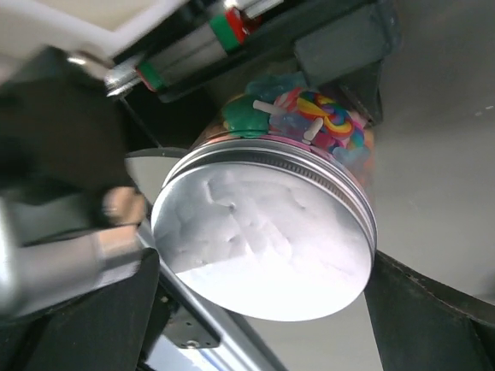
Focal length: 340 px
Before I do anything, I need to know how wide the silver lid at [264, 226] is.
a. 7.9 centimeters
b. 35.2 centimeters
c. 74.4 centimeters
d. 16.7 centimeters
a.
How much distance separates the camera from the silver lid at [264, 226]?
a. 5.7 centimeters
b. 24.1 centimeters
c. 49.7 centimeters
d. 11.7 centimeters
d.
